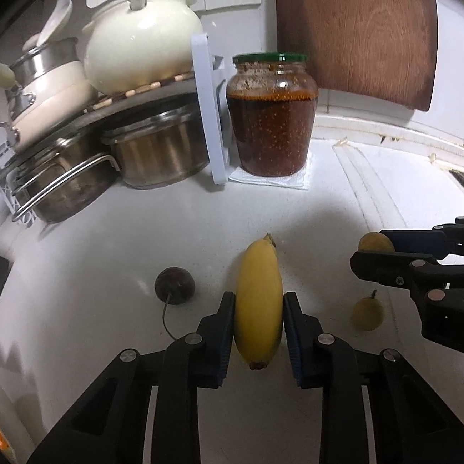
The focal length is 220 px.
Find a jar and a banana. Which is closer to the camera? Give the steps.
Jar: pixel (272, 94), depth ≈ 17.3 cm
Banana: pixel (258, 321), depth ≈ 9.8 cm
Depths: 9.8 < 17.3
Closer: banana
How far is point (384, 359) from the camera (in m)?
0.061
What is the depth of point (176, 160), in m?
0.242
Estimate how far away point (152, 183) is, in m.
0.250
